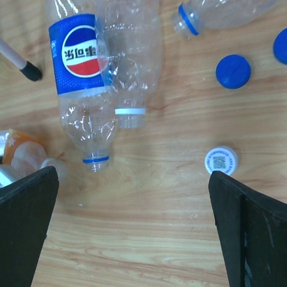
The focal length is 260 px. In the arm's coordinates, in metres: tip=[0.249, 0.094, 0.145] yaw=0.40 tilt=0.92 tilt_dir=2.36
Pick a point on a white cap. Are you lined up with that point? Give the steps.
White cap: pixel (221, 160)
Spot straight below the gripper: (195, 153)
Gap right in the picture ≈ 0.029 m
Gap up in the picture ≈ -0.004 m
Picture right, in the arm's axes = (cos(yaw), sin(yaw)) = (cos(0.40), sin(0.40)) = (0.921, 0.389)
Picture up, in the arm's axes = (-sin(yaw), cos(yaw)) = (-0.389, 0.921)
Move = gap right × picture right + gap up × picture up = 0.029 × (0.921, 0.389) + (-0.004) × (-0.389, 0.921) = (0.028, 0.008) m
Goal = tip + move = (0.249, 0.094) + (0.028, 0.008) = (0.277, 0.102) m
Length of the move = √(0.028² + 0.008²) = 0.029 m
Lined up (within 0.02 m)? 0.029 ≥ 0.02, so no
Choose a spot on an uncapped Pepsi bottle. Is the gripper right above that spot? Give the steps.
Uncapped Pepsi bottle: pixel (77, 53)
Spot straight below the gripper: (195, 153)
Gap right in the picture ≈ -0.112 m
Gap up in the picture ≈ 0.104 m
Picture right, in the arm's axes = (cos(yaw), sin(yaw)) = (cos(0.40), sin(0.40)) = (0.921, 0.389)
Picture up, in the arm's axes = (-sin(yaw), cos(yaw)) = (-0.389, 0.921)
Move = gap right × picture right + gap up × picture up = -0.112 × (0.921, 0.389) + 0.104 × (-0.389, 0.921) = (-0.144, 0.052) m
Goal = tip + move = (0.249, 0.094) + (-0.144, 0.052) = (0.105, 0.146) m
Length of the move = √((-0.144)² + 0.052²) = 0.153 m
Lined up (within 0.02 m)? 0.153 ≥ 0.02, so no
